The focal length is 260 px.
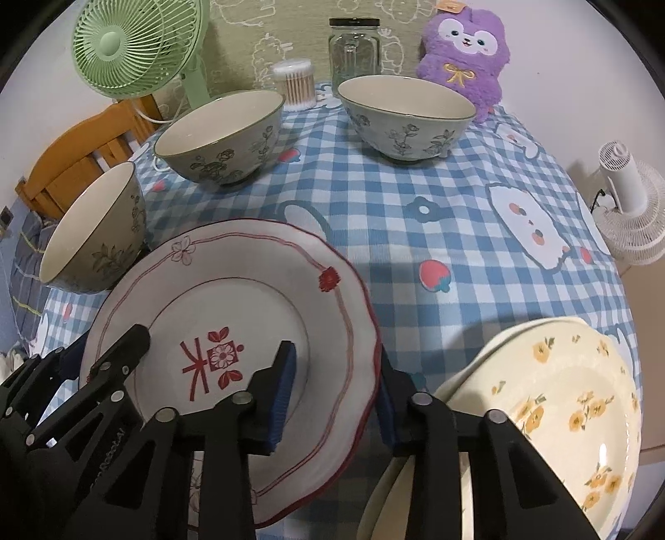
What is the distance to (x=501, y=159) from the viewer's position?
22.4 cm

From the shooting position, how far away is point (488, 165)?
0.704ft

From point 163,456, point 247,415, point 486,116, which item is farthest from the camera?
point 486,116

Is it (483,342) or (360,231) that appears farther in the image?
(360,231)

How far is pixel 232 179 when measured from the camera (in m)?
0.195

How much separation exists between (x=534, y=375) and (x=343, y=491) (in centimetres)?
11.1

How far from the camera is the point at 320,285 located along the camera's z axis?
0.393ft

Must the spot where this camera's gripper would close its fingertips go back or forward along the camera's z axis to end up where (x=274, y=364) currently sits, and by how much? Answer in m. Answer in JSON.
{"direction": "back", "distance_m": 0.034}

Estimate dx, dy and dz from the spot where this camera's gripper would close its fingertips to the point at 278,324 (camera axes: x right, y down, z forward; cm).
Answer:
(-2.8, -1.6, 0.1)

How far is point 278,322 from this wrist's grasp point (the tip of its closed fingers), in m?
0.033

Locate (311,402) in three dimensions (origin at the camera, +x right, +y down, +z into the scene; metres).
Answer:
(-0.008, 0.050, 0.100)

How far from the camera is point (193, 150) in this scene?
0.472ft

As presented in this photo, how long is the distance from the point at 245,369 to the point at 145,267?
9.6 cm

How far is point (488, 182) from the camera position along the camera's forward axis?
203 millimetres

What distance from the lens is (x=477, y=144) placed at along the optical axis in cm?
23.1

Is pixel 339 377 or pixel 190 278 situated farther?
pixel 190 278

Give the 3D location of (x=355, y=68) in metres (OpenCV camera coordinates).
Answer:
(0.034, -0.300, 0.259)

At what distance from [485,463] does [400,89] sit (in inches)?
11.91

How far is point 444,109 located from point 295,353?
255 mm

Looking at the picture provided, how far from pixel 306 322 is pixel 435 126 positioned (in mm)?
164

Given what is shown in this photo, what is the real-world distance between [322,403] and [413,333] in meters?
0.072

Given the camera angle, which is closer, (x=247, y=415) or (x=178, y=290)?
(x=247, y=415)

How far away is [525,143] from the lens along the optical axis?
24.3 centimetres

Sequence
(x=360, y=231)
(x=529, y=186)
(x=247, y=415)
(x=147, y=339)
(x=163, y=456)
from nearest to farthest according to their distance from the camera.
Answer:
(x=163, y=456) < (x=247, y=415) < (x=147, y=339) < (x=360, y=231) < (x=529, y=186)

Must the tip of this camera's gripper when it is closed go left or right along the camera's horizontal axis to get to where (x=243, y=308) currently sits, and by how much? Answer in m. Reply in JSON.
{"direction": "left", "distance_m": 0.050}

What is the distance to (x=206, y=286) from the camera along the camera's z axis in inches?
5.80

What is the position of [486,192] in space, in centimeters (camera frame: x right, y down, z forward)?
(14.7, -8.8, 19.7)
